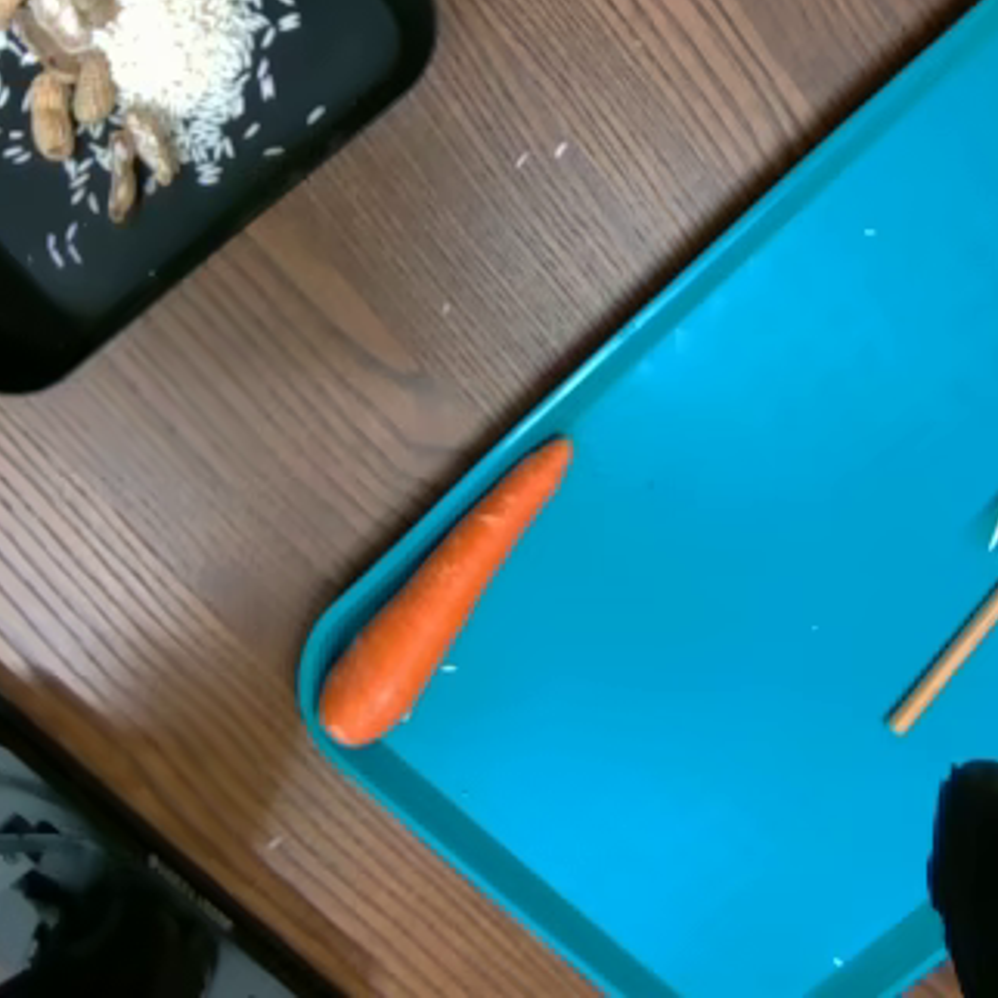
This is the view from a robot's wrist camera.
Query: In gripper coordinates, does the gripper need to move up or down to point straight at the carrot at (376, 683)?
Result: down
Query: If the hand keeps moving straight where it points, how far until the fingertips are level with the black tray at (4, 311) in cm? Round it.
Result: 25 centimeters
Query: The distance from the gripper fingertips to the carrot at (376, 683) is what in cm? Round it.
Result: 27 centimeters
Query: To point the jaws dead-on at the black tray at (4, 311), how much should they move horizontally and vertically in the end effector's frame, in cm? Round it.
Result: left 15 centimeters, down 4 centimeters
